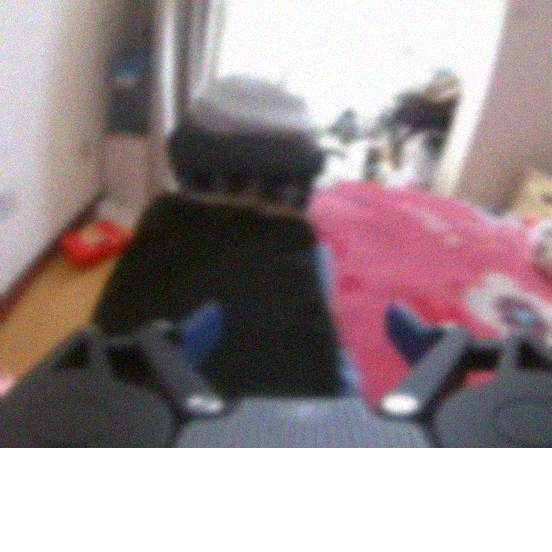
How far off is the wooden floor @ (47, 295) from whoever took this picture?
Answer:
Close to 94.7 centimeters.
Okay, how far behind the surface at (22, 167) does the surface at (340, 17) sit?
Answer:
It's 188.4 centimeters farther away.
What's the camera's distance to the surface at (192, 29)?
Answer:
It's about 132.8 centimeters away.
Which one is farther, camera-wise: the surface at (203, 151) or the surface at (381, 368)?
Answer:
Looks like the surface at (203, 151).
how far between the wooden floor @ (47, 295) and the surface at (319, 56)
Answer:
They're about 300.4 centimeters apart.
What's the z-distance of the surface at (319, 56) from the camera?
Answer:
The depth is 295.0 centimeters.
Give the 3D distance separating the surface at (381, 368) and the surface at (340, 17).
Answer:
Around 329.8 centimeters, point to point.
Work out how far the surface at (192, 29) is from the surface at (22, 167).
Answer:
95.9 centimeters
